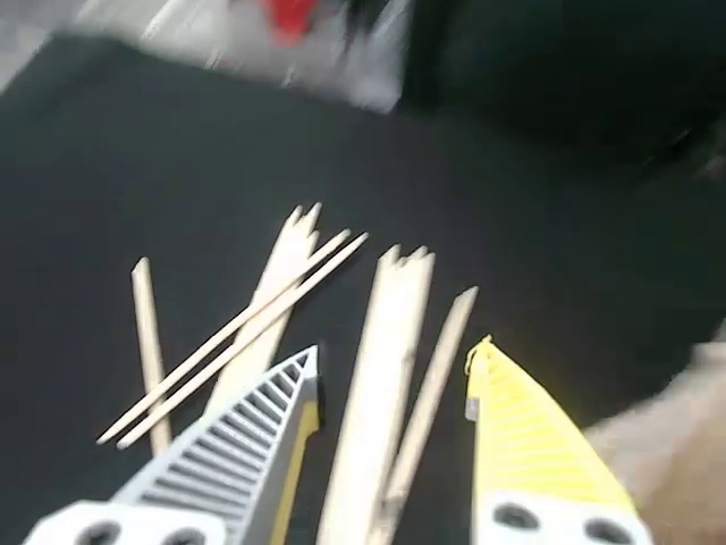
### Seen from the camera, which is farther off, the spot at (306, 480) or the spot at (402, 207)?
the spot at (402, 207)

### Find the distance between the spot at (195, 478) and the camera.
about 0.09m

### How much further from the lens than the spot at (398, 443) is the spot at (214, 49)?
about 1.06m

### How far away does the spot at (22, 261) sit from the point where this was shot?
about 0.35m

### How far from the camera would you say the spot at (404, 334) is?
about 0.32m

